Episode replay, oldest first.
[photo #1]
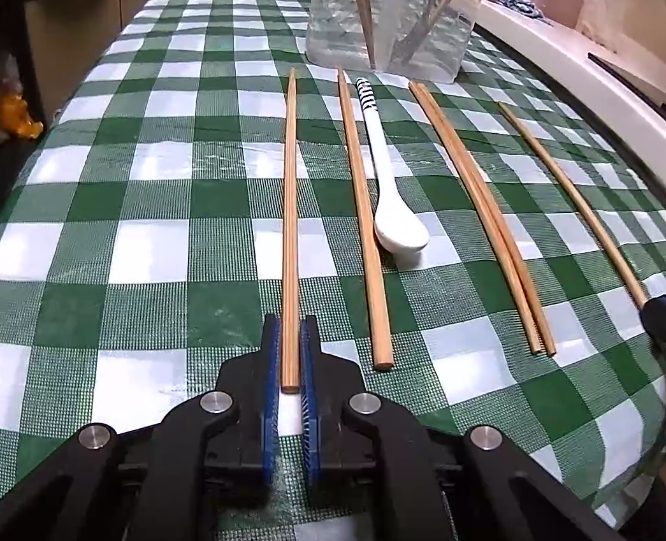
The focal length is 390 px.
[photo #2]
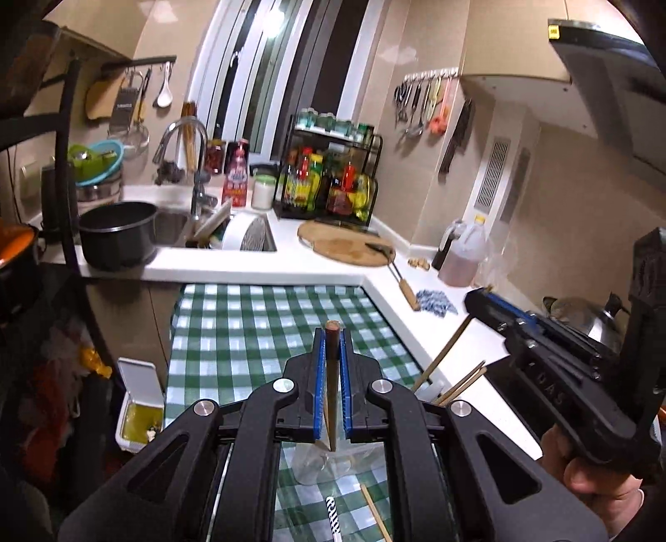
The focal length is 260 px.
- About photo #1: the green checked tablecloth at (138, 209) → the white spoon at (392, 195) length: 4.5 in
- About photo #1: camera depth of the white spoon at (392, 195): 7.0 in
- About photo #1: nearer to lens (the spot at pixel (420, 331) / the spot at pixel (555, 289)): The spot at pixel (420, 331)
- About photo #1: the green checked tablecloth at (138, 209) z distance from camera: 6.1 in
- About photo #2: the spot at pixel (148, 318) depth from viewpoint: 22.2 in
